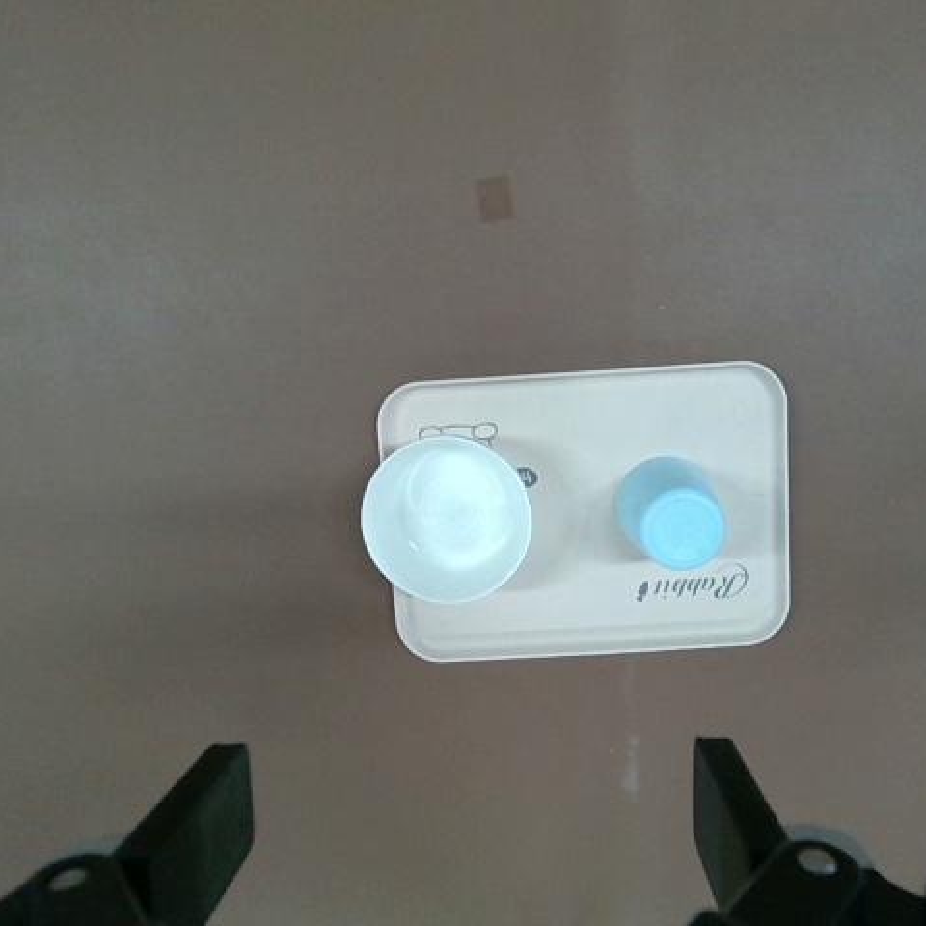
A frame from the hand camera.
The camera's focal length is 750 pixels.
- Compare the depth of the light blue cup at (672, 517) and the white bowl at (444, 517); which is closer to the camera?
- the light blue cup
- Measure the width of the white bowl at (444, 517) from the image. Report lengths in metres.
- 0.120 m
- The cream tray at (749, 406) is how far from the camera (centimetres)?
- 56.0 cm
